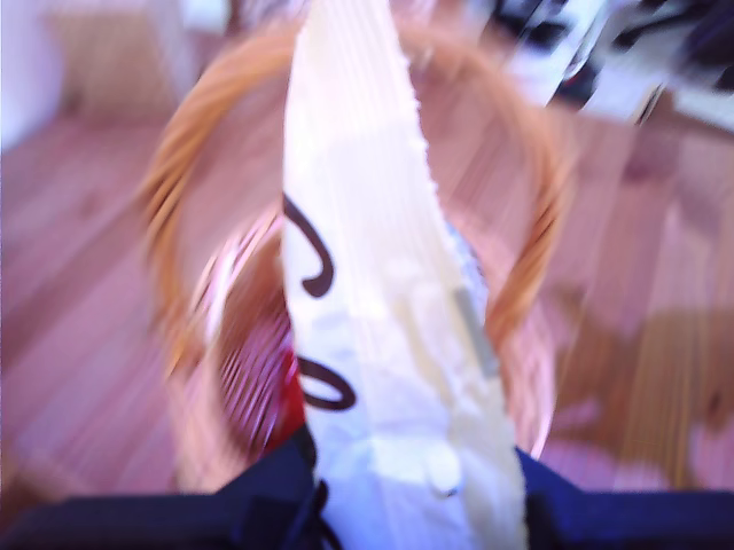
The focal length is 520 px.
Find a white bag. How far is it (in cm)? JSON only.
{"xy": [419, 464], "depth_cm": 7.1}
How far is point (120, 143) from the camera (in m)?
0.585
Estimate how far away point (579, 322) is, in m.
0.405
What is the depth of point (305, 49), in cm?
7.8
